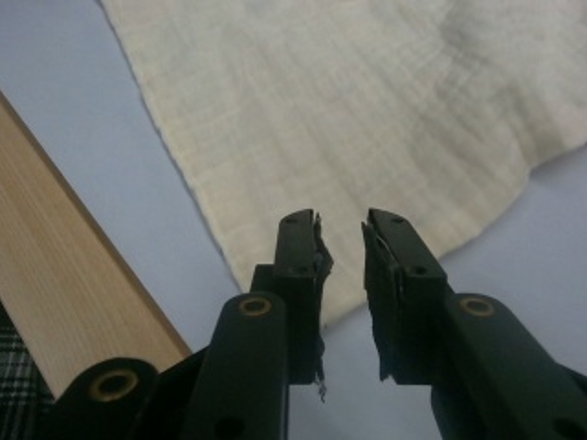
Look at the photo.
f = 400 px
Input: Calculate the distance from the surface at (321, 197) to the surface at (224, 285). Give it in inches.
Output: 2.2 inches
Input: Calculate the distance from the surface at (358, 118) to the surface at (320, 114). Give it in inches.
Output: 0.7 inches
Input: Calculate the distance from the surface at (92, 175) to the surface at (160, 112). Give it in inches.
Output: 1.7 inches
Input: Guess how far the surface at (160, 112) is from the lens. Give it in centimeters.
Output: 19.6 centimeters
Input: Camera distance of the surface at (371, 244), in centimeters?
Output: 9.4 centimeters
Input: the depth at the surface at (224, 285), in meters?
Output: 0.160 meters
